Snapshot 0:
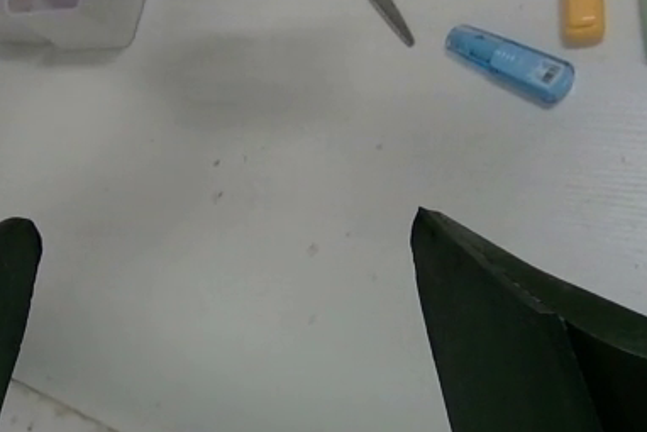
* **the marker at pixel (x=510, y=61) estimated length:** 0.09 meters.
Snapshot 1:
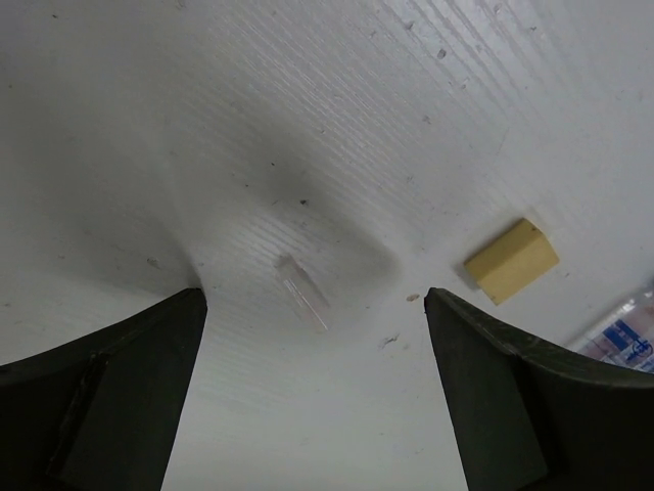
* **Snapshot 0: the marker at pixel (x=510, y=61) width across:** 0.03 meters.
